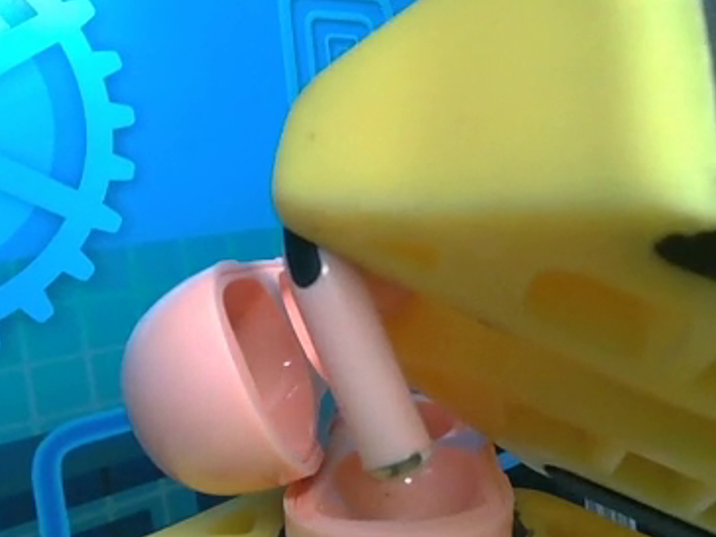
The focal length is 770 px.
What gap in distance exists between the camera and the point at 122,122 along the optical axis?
523 millimetres

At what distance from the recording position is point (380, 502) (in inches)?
2.73

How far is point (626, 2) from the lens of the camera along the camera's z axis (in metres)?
0.045

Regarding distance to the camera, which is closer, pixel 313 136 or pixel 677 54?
pixel 677 54

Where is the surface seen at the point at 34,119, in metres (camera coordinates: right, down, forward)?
(-0.204, -0.094, 0.490)

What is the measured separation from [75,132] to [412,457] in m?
0.489

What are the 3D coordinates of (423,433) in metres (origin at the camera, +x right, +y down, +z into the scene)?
(0.006, 0.014, 0.067)

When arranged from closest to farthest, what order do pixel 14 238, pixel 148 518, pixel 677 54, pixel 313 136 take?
pixel 677 54 → pixel 313 136 → pixel 14 238 → pixel 148 518

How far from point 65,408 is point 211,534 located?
46.4cm

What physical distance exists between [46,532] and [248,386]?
49.5cm

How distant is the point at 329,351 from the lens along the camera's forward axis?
6.6cm

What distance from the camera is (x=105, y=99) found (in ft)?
1.691

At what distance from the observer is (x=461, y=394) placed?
8.0 cm

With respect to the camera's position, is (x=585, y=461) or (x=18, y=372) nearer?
(x=585, y=461)

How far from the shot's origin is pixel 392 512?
68 mm

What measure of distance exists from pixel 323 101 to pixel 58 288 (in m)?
0.473

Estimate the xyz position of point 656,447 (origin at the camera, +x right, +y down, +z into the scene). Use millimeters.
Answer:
(27, 16, 69)

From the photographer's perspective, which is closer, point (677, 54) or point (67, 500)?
point (677, 54)

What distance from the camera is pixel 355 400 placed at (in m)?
0.065

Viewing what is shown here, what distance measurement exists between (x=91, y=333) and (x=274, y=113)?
21.3 centimetres

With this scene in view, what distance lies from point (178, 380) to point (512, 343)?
0.095ft

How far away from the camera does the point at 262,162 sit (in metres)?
0.587

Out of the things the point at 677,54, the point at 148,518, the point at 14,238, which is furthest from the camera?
the point at 148,518
